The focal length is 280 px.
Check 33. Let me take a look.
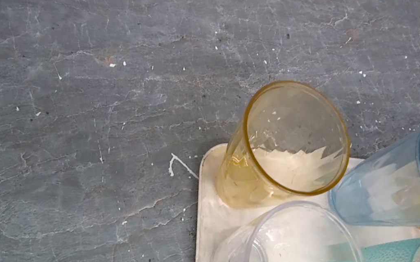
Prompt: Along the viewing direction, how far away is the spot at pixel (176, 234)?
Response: About 28.7 centimeters

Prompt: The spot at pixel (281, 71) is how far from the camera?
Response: About 40.0 centimeters

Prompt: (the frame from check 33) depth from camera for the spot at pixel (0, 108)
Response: About 30.1 centimeters

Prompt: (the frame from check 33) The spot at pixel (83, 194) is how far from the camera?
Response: About 28.4 centimeters

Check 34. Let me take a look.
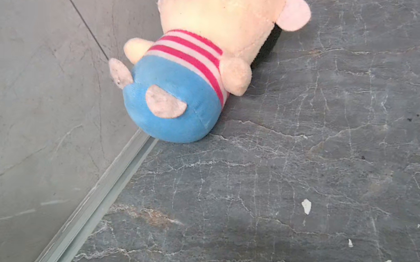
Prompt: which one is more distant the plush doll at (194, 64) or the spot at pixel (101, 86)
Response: The spot at pixel (101, 86)

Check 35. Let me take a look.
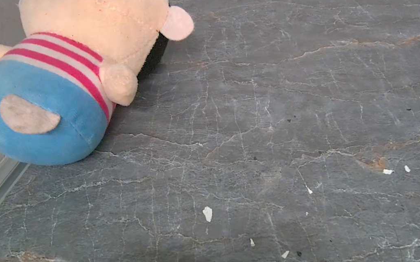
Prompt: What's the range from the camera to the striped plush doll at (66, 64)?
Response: About 19.0 centimeters

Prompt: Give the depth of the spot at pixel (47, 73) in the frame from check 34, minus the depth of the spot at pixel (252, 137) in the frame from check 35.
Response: 4.0 centimeters

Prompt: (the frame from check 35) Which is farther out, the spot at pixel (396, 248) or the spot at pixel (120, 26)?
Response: The spot at pixel (120, 26)

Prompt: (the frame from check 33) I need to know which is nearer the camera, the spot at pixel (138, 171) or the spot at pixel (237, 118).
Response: The spot at pixel (138, 171)

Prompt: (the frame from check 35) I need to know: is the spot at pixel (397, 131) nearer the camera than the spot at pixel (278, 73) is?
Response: Yes

